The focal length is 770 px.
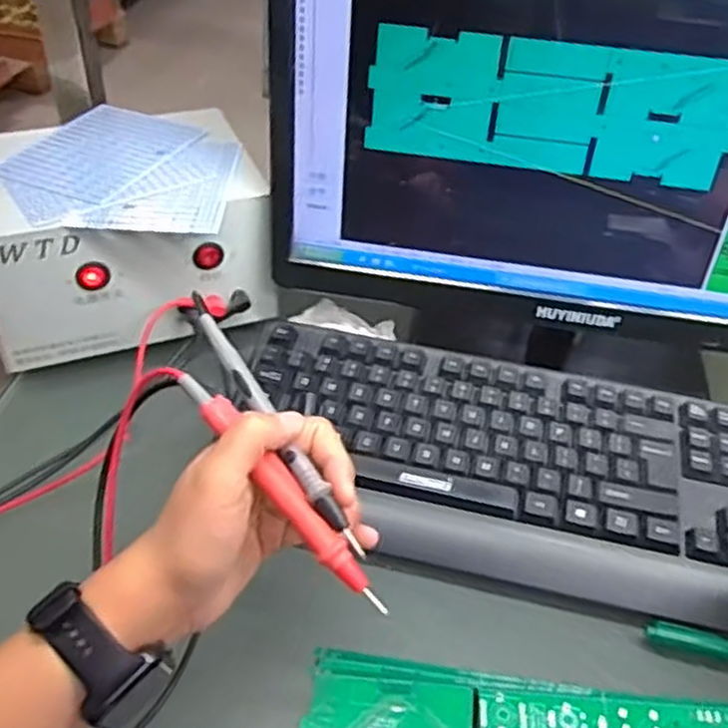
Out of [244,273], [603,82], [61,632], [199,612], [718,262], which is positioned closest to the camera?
[61,632]

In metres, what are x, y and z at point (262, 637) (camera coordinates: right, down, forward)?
(-0.055, 0.149, 0.417)

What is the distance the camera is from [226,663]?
0.41 meters

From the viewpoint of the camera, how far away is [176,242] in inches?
21.20

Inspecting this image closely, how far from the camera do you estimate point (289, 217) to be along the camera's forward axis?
547 millimetres

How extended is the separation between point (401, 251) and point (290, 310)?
0.12 metres

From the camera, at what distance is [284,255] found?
563 mm

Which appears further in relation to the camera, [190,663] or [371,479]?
[371,479]

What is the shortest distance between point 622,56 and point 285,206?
237mm

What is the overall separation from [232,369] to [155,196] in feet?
0.72

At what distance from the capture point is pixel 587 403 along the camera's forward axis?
522mm

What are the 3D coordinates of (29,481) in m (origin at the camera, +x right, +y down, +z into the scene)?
(-0.215, 0.075, 0.493)

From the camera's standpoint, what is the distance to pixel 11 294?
523 millimetres

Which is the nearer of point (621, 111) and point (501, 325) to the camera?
point (621, 111)

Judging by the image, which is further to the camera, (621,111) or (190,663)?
(621,111)

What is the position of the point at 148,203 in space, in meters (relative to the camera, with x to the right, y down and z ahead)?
(-0.150, -0.111, 0.534)

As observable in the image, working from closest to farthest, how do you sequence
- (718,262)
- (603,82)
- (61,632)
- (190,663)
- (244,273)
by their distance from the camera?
1. (61,632)
2. (190,663)
3. (603,82)
4. (718,262)
5. (244,273)

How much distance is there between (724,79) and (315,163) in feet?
0.83

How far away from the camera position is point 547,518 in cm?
46.2

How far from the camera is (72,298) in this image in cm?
54.2

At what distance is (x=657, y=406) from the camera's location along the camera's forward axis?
521 millimetres

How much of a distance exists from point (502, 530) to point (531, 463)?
0.158 ft

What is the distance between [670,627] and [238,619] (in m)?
0.24
